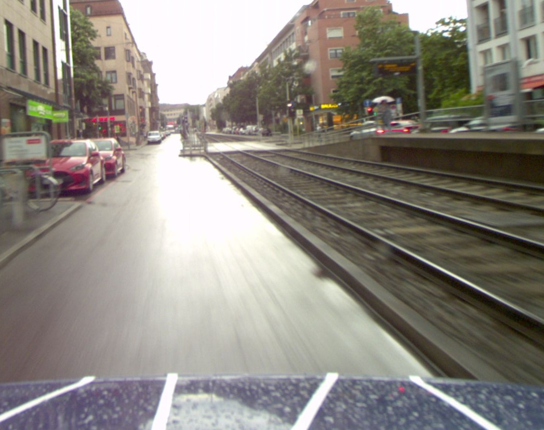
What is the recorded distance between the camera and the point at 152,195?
1258 cm

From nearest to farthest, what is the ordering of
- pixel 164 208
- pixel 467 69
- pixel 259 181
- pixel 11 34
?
1. pixel 164 208
2. pixel 259 181
3. pixel 11 34
4. pixel 467 69

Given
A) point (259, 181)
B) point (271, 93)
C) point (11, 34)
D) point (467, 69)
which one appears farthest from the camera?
point (271, 93)

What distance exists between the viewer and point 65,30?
25.6 metres

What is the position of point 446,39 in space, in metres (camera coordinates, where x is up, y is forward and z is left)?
(14.53, 40.82, -13.73)

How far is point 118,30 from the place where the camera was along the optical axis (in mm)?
57346

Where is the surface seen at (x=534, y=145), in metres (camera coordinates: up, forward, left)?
(1.62, 11.67, -5.52)

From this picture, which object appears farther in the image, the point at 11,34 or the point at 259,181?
the point at 11,34

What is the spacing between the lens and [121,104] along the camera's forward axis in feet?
194

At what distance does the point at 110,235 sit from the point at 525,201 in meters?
7.88

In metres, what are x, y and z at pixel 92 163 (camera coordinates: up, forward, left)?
(1.39, 12.59, 5.11)

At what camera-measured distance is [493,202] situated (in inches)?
379

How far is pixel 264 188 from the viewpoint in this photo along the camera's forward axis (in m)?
13.4

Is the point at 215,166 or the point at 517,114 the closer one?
the point at 517,114

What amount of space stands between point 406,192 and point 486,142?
305 cm

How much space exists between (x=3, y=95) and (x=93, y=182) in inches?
268

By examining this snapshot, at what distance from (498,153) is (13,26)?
57.2ft

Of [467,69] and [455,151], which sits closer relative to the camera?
[455,151]

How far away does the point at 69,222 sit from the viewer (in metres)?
8.57

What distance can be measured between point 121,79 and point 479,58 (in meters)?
42.3

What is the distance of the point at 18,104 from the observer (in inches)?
671

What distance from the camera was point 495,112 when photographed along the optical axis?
16.3 m

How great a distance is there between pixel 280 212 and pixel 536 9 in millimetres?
26475
